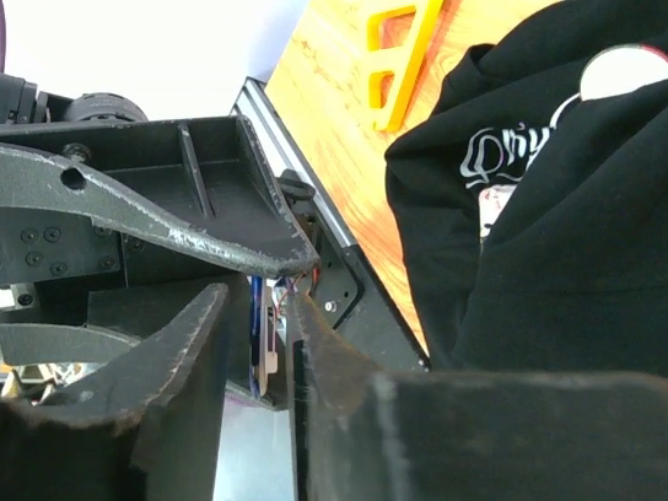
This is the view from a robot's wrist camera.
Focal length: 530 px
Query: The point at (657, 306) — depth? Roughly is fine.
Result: Around 9 in.
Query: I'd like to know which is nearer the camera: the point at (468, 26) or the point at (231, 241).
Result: The point at (231, 241) is nearer.
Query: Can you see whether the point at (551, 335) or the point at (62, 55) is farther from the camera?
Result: The point at (62, 55) lies farther out.
